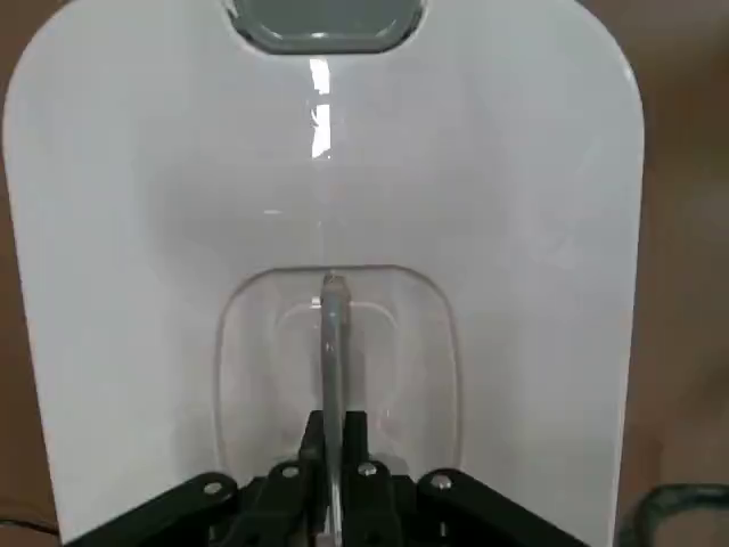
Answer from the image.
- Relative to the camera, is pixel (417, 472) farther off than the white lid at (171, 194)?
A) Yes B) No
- A
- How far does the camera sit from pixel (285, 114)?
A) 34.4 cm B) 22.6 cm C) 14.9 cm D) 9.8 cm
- C
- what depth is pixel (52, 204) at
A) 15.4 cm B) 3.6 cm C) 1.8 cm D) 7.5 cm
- A
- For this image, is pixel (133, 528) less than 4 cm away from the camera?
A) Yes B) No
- B
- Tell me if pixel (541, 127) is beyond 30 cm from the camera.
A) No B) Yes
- A
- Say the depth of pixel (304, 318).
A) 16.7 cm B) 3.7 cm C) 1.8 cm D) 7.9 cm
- A
